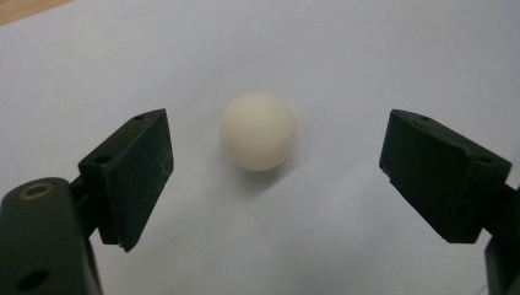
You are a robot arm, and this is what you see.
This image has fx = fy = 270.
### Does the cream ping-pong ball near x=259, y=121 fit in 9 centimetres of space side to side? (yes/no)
Yes

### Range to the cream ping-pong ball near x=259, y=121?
Approx. 122 millimetres

